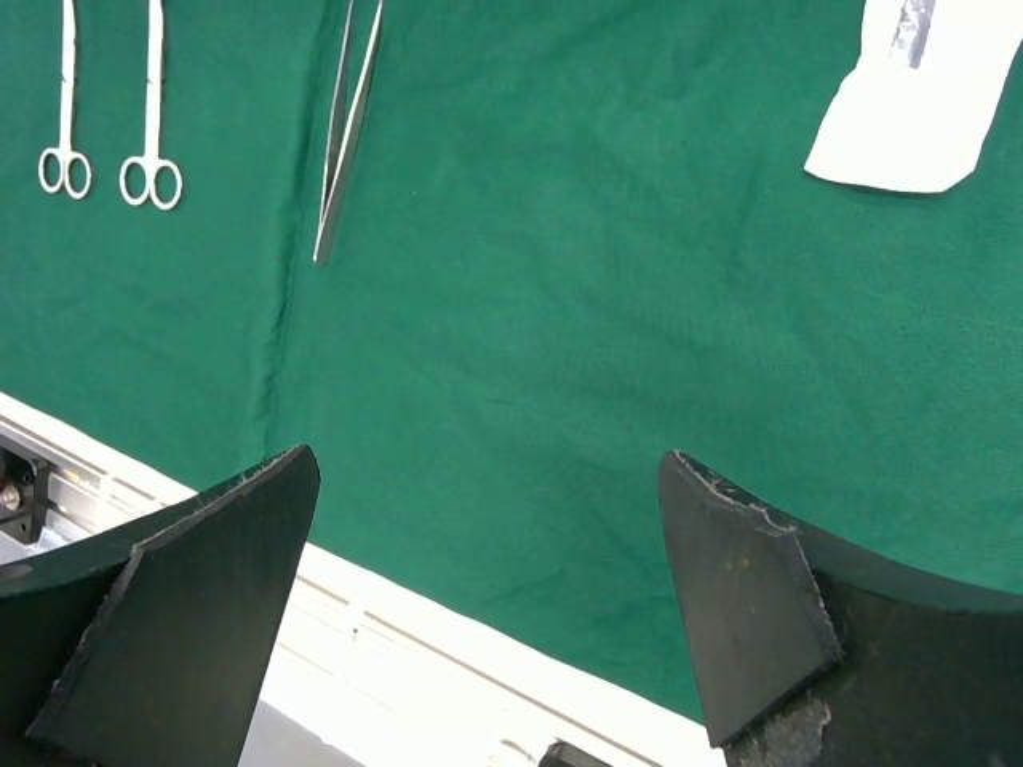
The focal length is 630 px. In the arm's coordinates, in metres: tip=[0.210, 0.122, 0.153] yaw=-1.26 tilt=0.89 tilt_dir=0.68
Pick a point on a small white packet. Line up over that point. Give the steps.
Small white packet: pixel (919, 88)
Spot straight below the gripper: (627, 409)
Error right in the picture ≈ 0.103 m
Error up in the picture ≈ 0.118 m
Picture right, in the arm's axes = (cos(yaw), sin(yaw)) = (cos(-1.26), sin(-1.26)) = (0.306, -0.952)
Picture up, in the arm's axes = (-sin(yaw), cos(yaw)) = (0.952, 0.306)
Move = error right · picture right + error up · picture up = 0.103 · (0.306, -0.952) + 0.118 · (0.952, 0.306) = (0.144, -0.062) m
Target = tip + move = (0.210, 0.122) + (0.144, -0.062) = (0.354, 0.060) m
Distance to move = √(0.144² + (-0.062)²) = 0.157 m
Lined up to begin with (within 0.02 m)? 0.157 ≥ 0.02, so no
